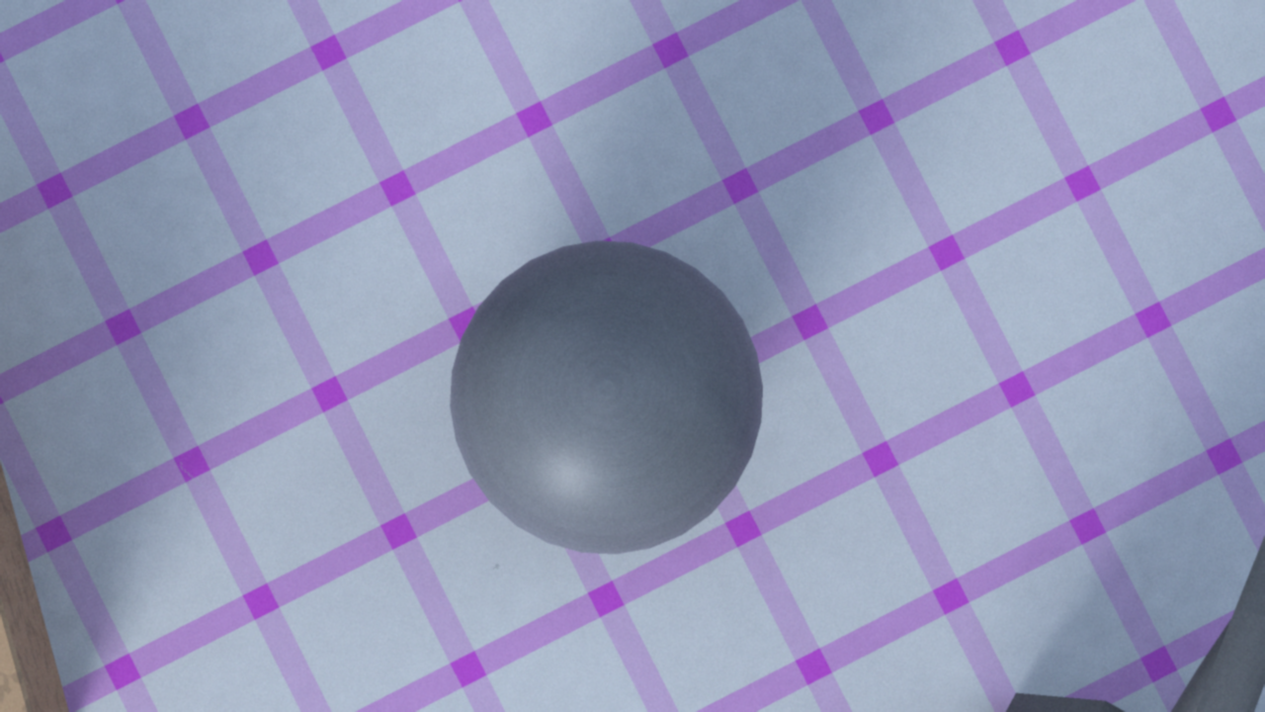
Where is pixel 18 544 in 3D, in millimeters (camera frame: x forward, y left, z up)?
(793, 114, -35)

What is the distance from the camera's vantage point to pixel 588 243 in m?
0.771

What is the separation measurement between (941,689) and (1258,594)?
1.014 ft

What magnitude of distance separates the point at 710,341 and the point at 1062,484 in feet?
0.282

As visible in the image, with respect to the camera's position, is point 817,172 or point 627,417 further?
point 817,172

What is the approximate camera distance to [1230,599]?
80.1 centimetres

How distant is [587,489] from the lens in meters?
0.752

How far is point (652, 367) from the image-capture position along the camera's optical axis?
748 mm

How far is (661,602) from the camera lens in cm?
80.1

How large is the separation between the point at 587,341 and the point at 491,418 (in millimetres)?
23

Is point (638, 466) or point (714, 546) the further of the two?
point (714, 546)

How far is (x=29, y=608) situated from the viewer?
2.568ft

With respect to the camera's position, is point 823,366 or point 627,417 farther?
point 823,366

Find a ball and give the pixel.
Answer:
[606, 397]

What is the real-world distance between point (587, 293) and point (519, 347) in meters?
0.015

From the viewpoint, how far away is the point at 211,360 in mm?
803

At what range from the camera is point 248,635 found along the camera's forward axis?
0.800 metres

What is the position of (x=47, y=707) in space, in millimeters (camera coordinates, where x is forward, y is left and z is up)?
(770, 105, -63)
